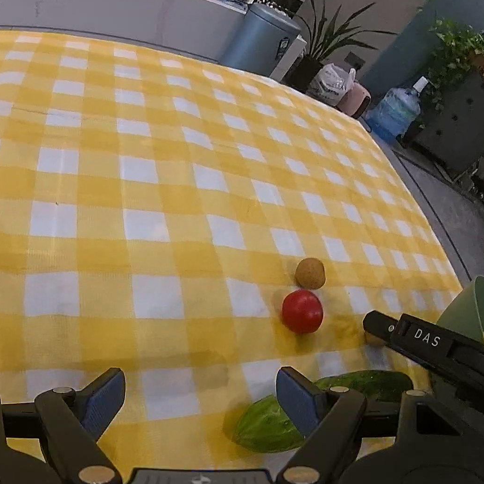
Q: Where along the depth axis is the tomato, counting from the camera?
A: Maybe 22.9 cm.
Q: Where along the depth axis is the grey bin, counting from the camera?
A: Maybe 117.8 cm.
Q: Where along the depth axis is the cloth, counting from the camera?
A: Maybe 20.0 cm.
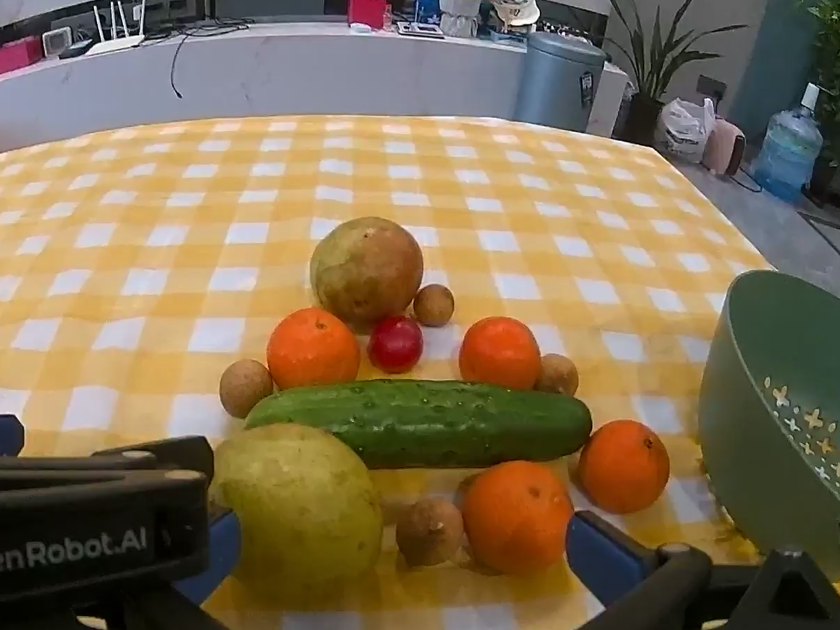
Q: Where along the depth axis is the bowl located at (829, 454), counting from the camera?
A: Maybe 26.8 cm.
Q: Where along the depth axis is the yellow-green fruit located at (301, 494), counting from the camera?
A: Maybe 16.5 cm.
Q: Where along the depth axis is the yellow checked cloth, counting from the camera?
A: Maybe 30.1 cm.
